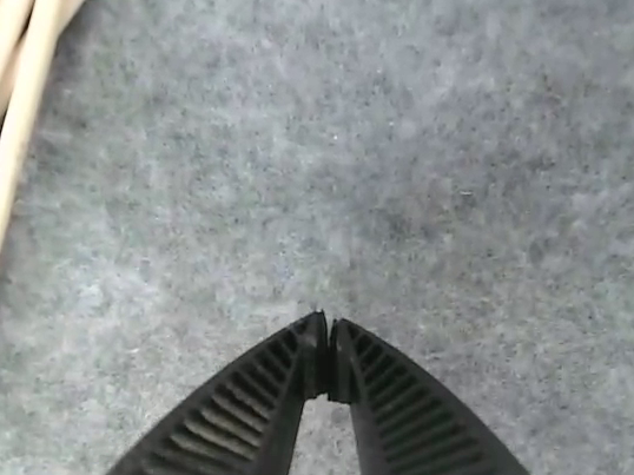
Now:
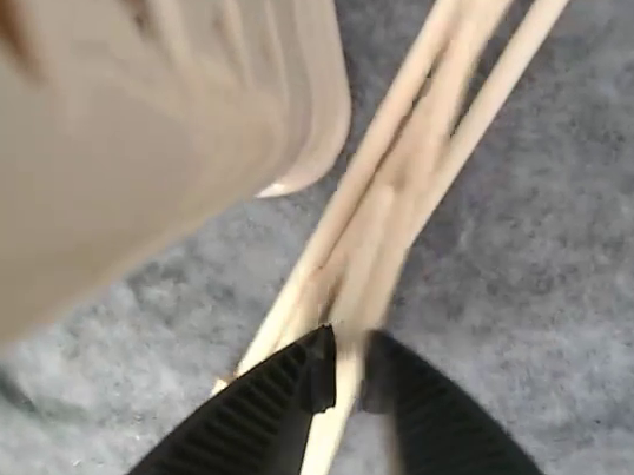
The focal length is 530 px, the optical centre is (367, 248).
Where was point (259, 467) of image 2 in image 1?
on the gripper
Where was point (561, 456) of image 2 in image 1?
[238, 247]
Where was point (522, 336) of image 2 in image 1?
[203, 115]
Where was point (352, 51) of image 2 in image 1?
out of view
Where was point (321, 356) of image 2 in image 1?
on the gripper
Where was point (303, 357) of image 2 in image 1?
on the gripper
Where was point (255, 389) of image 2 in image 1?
on the gripper
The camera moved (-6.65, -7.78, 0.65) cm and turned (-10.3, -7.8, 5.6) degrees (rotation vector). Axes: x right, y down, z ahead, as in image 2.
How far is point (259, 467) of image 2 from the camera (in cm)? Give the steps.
In image 1: it moves with the camera, so can't triangulate
Depth ≈ 8.5 cm
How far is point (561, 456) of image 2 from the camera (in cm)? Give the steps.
In image 1: (238, 247)
Lens distortion: small
With the camera's turn undone = (238, 247) rotated by (10.3, 7.8, -5.6) degrees = (307, 161)
Shift in y = 161 - 456 = -295 px
Pixels from centre = 161 - 248 = -87 px
Depth = (focal length × move down - pixels from centre × move ahead) / shift = (530 × (-7.78) - (-87) × 0.65) / (-295) = (-4123.4 - (-56.55)) / (-295) = -4066.85 / (-295) = 13.8 cm
